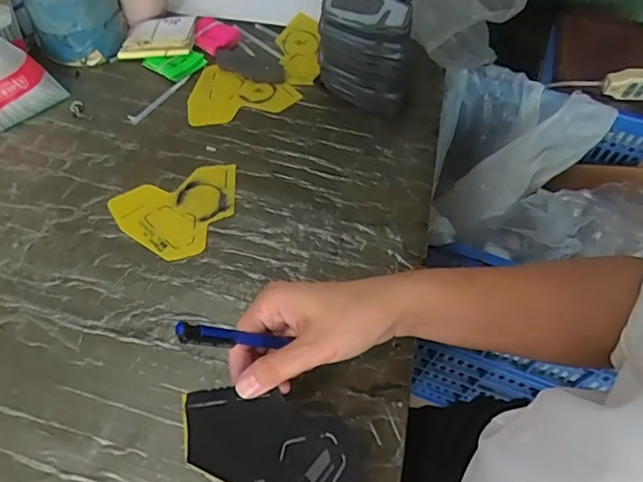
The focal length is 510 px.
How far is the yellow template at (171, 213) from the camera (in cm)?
51.5
